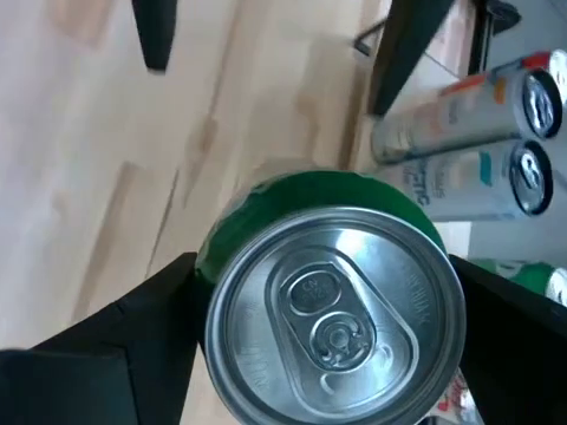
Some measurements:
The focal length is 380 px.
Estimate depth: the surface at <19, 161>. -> 28.1 centimeters
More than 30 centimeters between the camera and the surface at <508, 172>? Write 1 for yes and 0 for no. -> 0
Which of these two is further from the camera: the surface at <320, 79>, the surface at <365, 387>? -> The surface at <320, 79>
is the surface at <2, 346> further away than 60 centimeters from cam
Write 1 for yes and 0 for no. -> 0
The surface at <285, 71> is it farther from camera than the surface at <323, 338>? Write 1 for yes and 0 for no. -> 1
